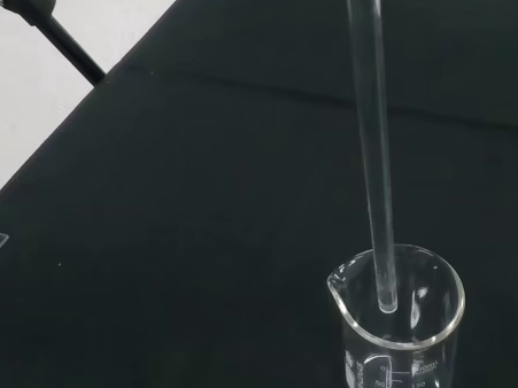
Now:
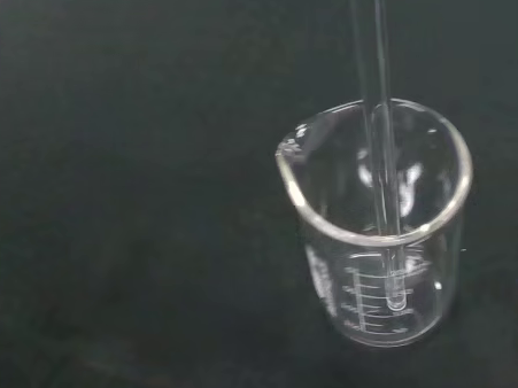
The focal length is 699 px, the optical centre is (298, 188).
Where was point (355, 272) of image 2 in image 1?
[385, 369]
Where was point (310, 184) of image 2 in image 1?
[350, 302]
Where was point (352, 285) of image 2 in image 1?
[381, 379]
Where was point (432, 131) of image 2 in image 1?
[435, 267]
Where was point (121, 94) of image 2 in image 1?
[177, 229]
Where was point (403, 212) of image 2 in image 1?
[415, 326]
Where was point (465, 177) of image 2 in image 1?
[462, 300]
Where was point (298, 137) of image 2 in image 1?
[340, 272]
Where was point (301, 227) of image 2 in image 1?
[343, 335]
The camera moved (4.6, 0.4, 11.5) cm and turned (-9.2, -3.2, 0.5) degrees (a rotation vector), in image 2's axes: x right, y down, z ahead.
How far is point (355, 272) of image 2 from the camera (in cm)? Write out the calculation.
Match in image 1: (385, 369)
Lens distortion: small
Without the rotation = (385, 369) rotated by (9.2, 3.2, -0.5) degrees = (423, 253)
Shift in x = 423 - 355 = 68 px
Pixels from centre = 423 - 298 = 125 px
Depth = (focal length * move right - pixels from centre * move ahead) / shift = (699 * 4.6 - 125 * 11.5) / 68 = (3215.4 - 1437.5) / 68 = 1777.9 / 68 = 26.1 cm
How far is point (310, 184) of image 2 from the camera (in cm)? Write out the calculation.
Match in image 1: (350, 302)
Lens distortion: small
Without the rotation = (350, 302) rotated by (9.2, 3.2, -0.5) degrees = (389, 188)
Shift in x = 389 - 310 = 79 px
Pixels from centre = 389 - 298 = 91 px
Depth = (focal length * move right - pixels from centre * move ahead) / shift = (699 * 4.6 - 91 * 11.5) / 79 = (3215.4 - 1046.5) / 79 = 2168.9 / 79 = 27.5 cm
